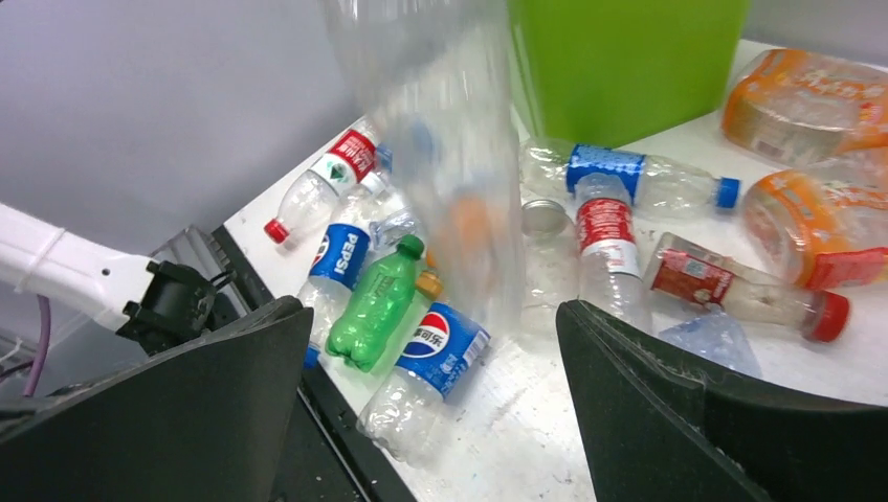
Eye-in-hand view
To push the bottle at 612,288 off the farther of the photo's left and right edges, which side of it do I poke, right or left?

right

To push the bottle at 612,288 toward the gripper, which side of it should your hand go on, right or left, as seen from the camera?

right

